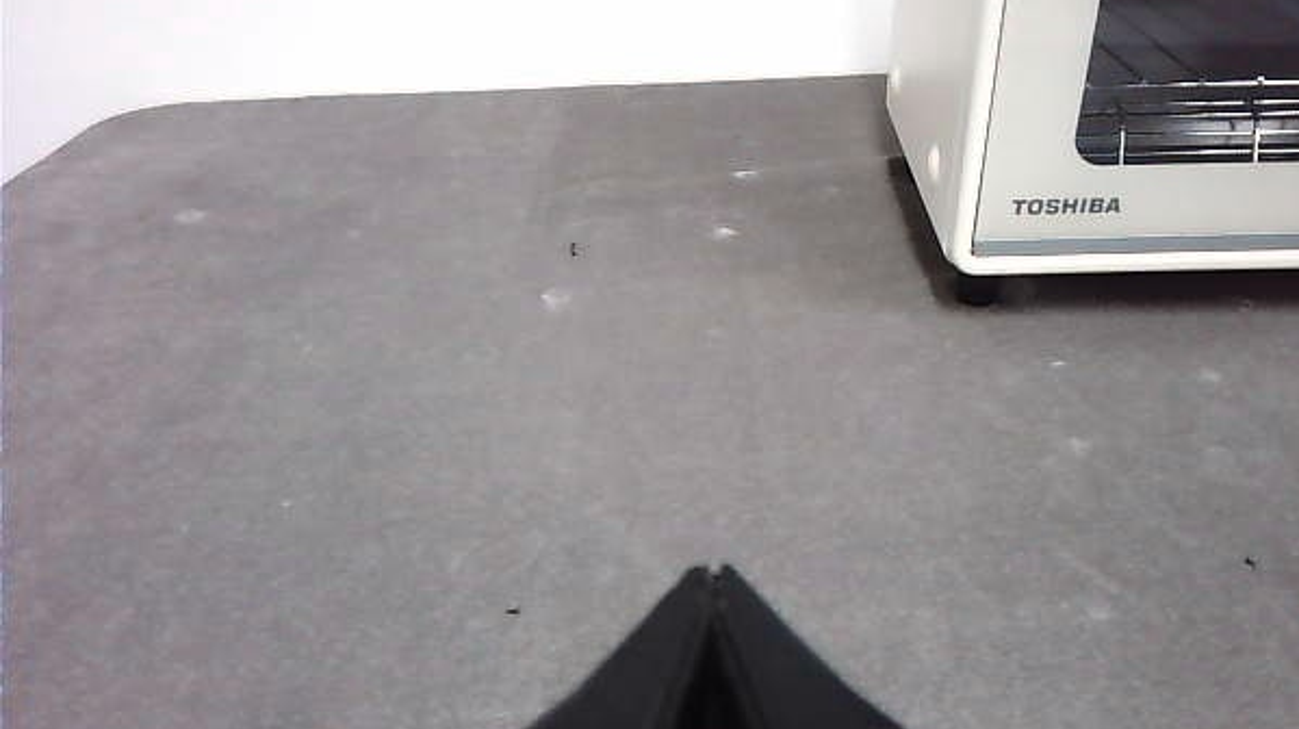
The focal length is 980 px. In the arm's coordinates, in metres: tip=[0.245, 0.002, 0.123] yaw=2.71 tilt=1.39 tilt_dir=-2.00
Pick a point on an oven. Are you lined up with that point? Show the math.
Oven: at (1039, 72)
Spot straight below the gripper: below the picture
Offset right in the picture ≈ 0.117 m
Offset up in the picture ≈ 0.272 m
Picture right, in the arm's axes = (cos(yaw), sin(yaw)) = (cos(2.71), sin(2.71)) = (-0.908, 0.418)
Picture up, in the arm's axes = (-sin(yaw), cos(yaw)) = (-0.418, -0.908)
Move = offset right × picture right + offset up × picture up = 0.117 × (-0.908, 0.418) + 0.272 × (-0.418, -0.908) = (-0.220, -0.198) m
Goal = tip + move = (0.245, 0.002) + (-0.220, -0.198) = (0.025, -0.196) m
Length of the move = √((-0.220)² + (-0.198)²) = 0.296 m
Lined up (within 0.02 m)? 0.296 ≥ 0.02, so no
